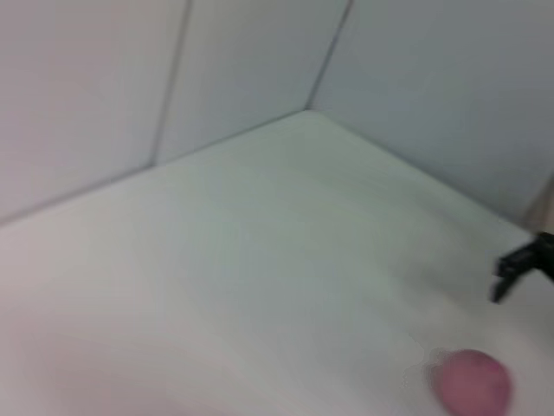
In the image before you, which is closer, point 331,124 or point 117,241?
point 117,241

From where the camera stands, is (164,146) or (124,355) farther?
(164,146)

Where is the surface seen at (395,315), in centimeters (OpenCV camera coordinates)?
(12.6, 10.7, 54.0)

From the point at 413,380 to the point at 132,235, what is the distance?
11.46 inches

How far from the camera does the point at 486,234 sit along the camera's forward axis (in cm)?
75.1

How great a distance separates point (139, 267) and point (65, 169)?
0.373ft

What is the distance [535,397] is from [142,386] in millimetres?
374

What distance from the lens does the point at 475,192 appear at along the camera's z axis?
2.779ft

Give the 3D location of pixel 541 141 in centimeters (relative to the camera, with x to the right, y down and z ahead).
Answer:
(39.5, -10.1, 77.9)

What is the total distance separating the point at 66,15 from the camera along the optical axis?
1.303 ft

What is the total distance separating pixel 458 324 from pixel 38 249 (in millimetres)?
419

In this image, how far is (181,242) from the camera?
0.519 m

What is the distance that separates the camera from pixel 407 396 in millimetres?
458

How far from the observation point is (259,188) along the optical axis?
646 mm

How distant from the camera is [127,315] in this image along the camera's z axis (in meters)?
0.427

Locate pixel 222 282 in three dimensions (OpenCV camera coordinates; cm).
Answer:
(-4.6, 6.8, 49.3)

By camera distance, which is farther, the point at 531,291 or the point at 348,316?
the point at 531,291

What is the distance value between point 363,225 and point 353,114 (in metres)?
0.295

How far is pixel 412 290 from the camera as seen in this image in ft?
1.911

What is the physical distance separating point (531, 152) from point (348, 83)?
0.300 metres

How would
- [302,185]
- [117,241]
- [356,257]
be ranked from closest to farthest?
[117,241], [356,257], [302,185]

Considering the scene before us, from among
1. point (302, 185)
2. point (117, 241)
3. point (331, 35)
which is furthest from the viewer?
point (331, 35)

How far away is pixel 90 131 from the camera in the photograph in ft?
1.592
